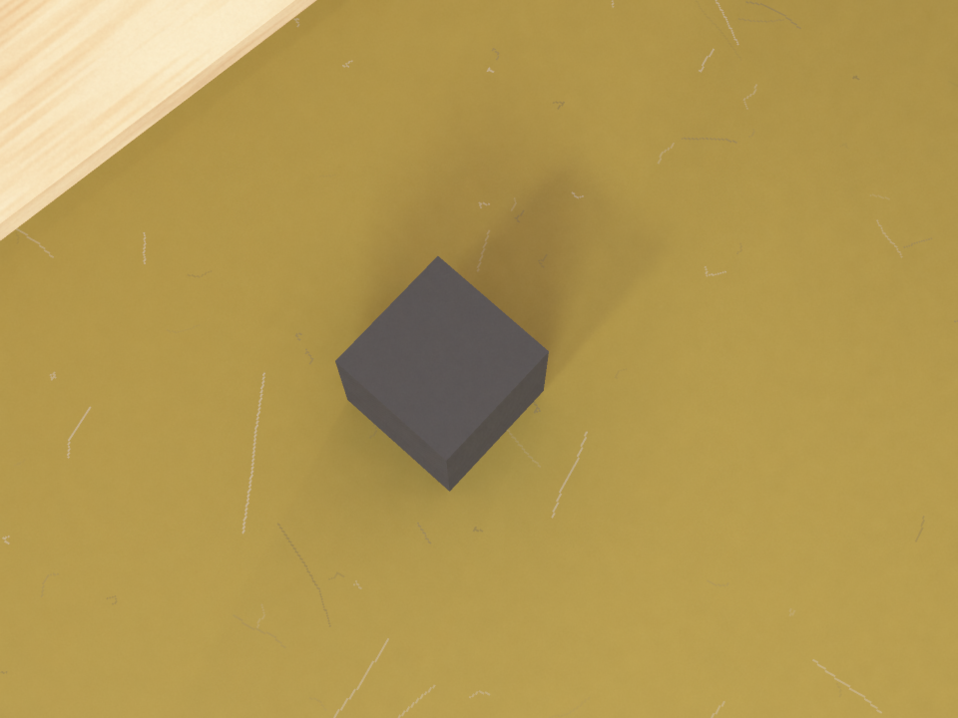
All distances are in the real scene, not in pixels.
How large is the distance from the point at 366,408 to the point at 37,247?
76 mm

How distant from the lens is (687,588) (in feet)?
0.997

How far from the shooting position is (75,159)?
32.2cm

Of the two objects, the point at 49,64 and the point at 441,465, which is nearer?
the point at 441,465

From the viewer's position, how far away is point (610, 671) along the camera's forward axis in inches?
11.80

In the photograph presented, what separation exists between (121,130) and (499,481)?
4.06 inches

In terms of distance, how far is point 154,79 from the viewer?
327 mm

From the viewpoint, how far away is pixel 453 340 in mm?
289

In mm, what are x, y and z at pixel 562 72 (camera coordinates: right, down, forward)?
(17, -59, 334)

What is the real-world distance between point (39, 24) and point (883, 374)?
183mm

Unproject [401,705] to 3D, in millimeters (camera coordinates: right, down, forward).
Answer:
(-14, 64, 298)

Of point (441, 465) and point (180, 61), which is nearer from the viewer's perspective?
point (441, 465)

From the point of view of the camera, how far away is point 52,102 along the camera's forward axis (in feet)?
1.069

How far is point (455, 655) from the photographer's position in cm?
30.1

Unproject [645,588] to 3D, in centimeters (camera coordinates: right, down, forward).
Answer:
(3.1, 4.3, 30.4)

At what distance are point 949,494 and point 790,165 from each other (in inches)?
2.86

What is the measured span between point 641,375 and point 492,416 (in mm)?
40

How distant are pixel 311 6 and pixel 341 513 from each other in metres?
0.107

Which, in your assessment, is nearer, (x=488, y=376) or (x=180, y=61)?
(x=488, y=376)

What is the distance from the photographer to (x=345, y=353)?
289 mm

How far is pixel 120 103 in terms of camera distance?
326 mm
